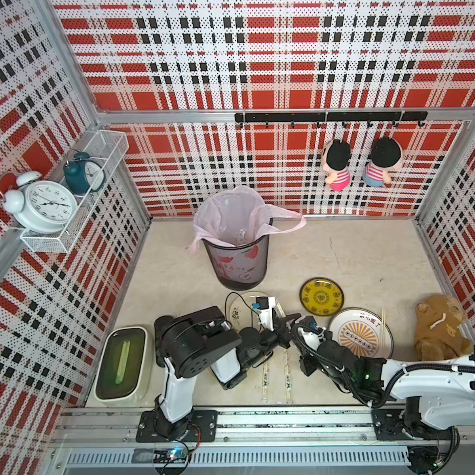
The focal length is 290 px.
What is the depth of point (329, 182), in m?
1.006
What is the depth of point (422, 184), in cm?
115.9
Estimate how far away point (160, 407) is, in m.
0.645
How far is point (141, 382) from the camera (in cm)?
76.6
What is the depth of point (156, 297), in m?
0.999
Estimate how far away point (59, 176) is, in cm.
74.1
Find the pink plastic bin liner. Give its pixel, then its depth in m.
(240, 216), 0.987 m
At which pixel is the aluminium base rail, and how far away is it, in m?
(245, 437), 0.746 m
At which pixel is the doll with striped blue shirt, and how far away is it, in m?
(386, 156), 0.939 m
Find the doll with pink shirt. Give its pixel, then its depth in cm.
(337, 154), 96.2 cm
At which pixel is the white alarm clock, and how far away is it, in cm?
(44, 206), 63.8 cm
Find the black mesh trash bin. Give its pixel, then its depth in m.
(238, 267), 0.891 m
